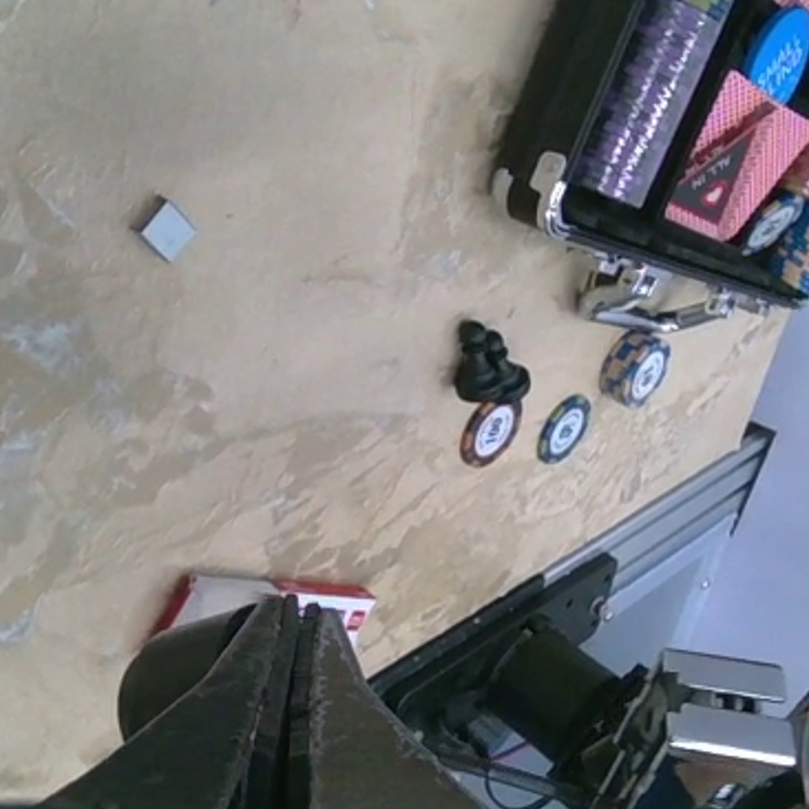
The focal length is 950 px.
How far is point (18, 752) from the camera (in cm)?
34.0
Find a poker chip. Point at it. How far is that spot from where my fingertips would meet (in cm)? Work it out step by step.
Where the fingertips would meet: pixel (299, 620), depth ≈ 14.8 cm
Poker chip: pixel (560, 434), depth ≈ 49.7 cm
Forward = object depth - fingertip depth = 49.7 - 14.8 = 34.9 cm
Right of the fingertips ≈ 11.7 cm
Down from the fingertips ≈ -4.0 cm
Straight-line distance = sqrt(forward^2 + right^2 + down^2) = sqrt(34.9^2 + 11.7^2 + (-4.0)^2) = 37.0 cm
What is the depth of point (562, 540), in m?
0.57
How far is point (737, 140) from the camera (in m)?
0.42
